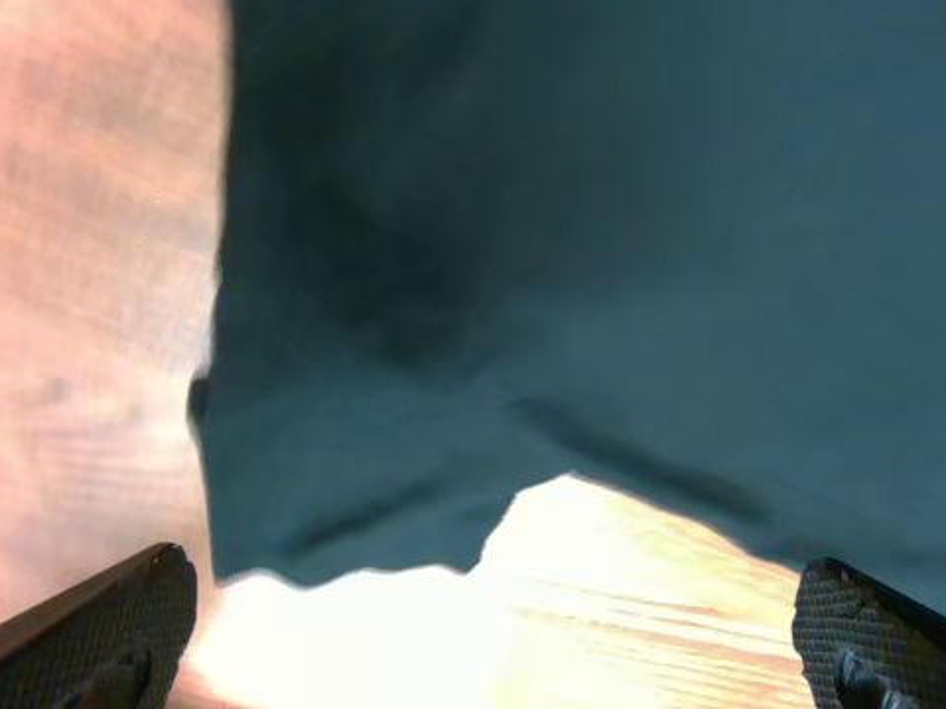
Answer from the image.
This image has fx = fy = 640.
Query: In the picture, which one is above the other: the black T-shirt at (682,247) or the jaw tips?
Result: the black T-shirt at (682,247)
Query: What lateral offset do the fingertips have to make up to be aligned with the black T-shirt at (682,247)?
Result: right: 67 mm
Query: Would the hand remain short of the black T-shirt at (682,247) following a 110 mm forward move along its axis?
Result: yes
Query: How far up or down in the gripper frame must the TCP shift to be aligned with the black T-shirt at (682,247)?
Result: up: 6 mm
